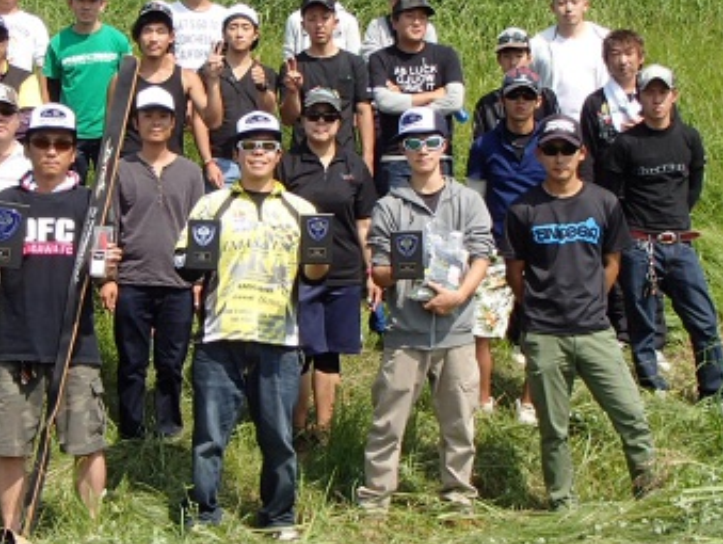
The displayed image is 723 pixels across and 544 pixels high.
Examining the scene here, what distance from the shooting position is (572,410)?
781cm

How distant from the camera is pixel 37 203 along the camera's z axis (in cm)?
625

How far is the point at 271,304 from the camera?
6.36 metres

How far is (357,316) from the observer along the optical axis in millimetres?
7278

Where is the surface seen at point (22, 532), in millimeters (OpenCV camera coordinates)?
(-1574, 1208, 6131)

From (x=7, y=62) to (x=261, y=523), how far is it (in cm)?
345

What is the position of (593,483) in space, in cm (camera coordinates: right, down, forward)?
(122, 111, 719)

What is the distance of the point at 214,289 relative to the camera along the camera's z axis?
6456mm

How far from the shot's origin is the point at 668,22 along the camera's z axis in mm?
13942

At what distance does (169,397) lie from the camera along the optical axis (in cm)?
761

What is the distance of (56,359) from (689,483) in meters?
3.15

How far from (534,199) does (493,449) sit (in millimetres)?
1555

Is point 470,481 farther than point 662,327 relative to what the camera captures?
No

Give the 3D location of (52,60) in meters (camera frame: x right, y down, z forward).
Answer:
(-2.08, -1.42, 8.73)

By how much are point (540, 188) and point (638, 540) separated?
1832 millimetres

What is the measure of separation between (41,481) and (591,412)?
3.23 metres

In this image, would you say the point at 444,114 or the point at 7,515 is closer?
the point at 7,515

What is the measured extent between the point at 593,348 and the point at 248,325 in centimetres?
175

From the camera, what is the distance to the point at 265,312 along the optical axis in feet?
20.8

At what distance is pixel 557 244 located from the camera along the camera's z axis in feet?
22.2

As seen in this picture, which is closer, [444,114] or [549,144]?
[549,144]
